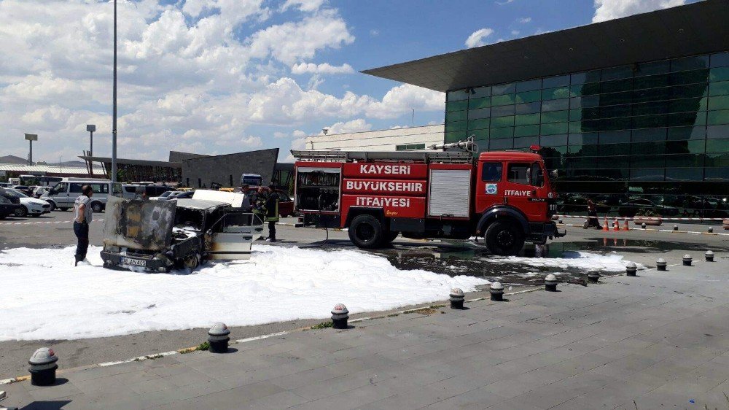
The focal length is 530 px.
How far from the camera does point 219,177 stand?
50031mm

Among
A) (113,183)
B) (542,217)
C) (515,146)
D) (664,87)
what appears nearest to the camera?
(542,217)

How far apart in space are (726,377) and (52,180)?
233 feet

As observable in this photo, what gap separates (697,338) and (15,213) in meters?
28.5

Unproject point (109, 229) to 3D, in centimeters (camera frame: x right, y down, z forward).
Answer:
(-504, 48, 1056)

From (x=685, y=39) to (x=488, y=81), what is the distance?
1318cm

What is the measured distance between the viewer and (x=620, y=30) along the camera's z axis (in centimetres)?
3056

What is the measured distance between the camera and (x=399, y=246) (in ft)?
54.6

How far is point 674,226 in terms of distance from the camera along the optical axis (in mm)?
26781

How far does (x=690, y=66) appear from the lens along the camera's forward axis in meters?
31.3

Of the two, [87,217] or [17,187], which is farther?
[17,187]

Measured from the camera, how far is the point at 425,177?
1514 cm

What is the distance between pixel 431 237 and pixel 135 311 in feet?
31.7

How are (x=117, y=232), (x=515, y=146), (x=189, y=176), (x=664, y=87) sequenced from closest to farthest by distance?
(x=117, y=232) < (x=664, y=87) < (x=515, y=146) < (x=189, y=176)

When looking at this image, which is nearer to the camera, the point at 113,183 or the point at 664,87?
the point at 113,183

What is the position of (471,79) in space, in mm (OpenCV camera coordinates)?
(8024, -9393, 40094)

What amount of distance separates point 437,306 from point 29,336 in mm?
5059

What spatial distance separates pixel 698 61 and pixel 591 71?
6.08 metres

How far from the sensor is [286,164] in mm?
52188

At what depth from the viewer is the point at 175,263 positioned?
33.3ft

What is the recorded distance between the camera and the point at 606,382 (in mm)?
4754

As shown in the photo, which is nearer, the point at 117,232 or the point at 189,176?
the point at 117,232

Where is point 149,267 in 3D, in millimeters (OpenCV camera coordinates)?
(-4012, 1161, 9938)
